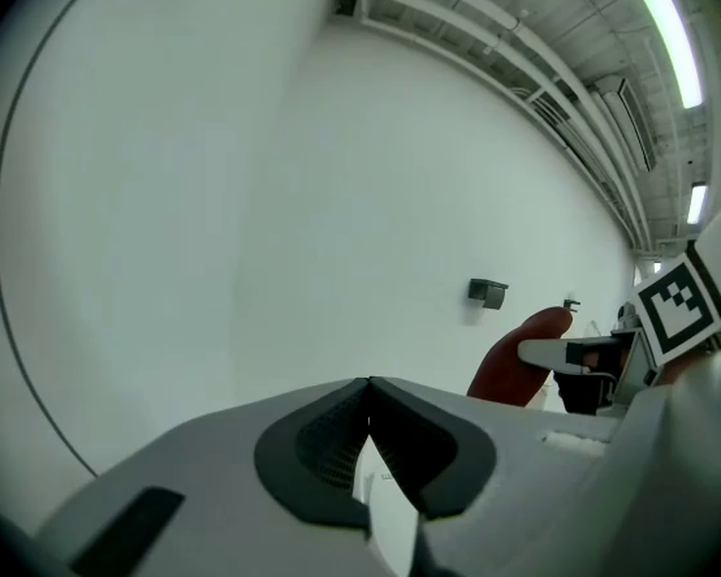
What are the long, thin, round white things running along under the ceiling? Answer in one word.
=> Pipes
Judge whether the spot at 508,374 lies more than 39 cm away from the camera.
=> Nope.
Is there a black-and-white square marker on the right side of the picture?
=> Yes, there is a black-and-white square marker on the right side.
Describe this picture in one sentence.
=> A wide-angle view from a gripper with dark ridged fingers shows a plain white wall, a ceiling with pipes and bright lights, and another device with a reddish-brown rounded part on the right.
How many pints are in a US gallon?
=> There are 8 pints in a US gallon.
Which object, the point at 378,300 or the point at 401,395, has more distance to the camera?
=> Seen from the camera, of the point at 378,300 and the point at 401,395 the further one is the point at 378,300.
